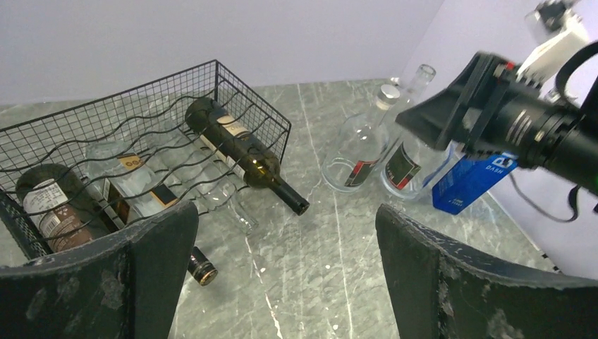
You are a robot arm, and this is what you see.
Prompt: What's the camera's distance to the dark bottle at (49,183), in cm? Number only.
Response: 38.8

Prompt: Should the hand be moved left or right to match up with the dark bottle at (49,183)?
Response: left

